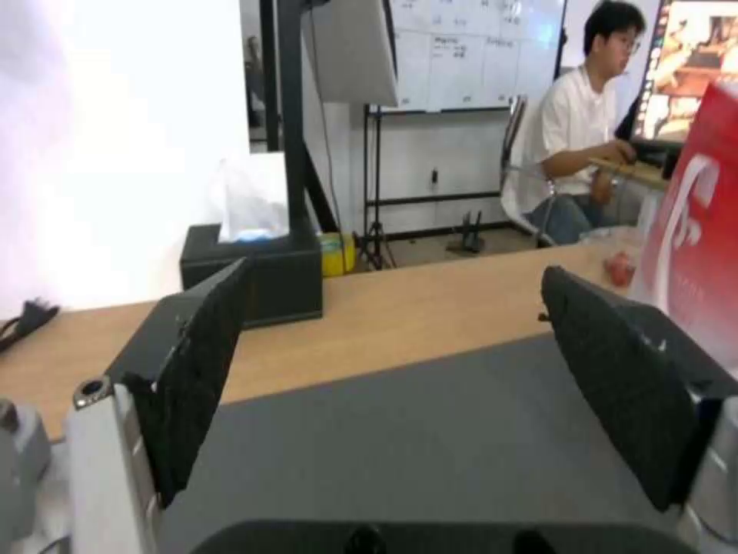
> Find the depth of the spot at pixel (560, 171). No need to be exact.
1.92 m.
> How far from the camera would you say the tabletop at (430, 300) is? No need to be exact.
0.68 m.
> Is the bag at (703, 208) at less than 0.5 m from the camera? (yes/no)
Yes.
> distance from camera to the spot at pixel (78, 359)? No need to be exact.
0.52 m.
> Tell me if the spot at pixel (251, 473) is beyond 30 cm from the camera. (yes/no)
Yes.
